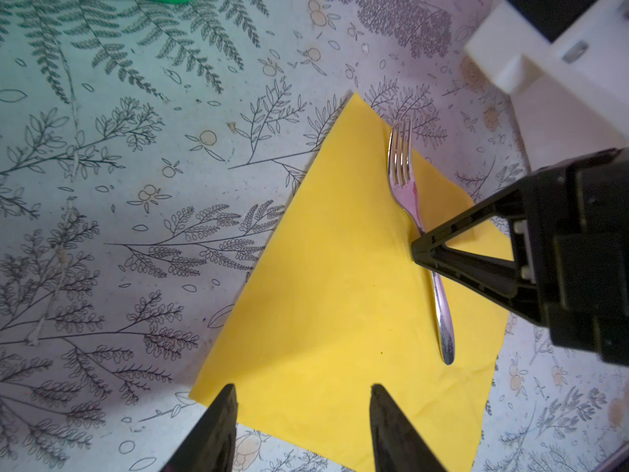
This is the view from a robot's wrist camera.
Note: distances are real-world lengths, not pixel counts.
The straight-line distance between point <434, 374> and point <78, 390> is 0.211m.
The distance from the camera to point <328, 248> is 0.166m.
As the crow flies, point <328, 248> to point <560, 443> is 0.282m.
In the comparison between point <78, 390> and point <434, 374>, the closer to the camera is point <78, 390>.
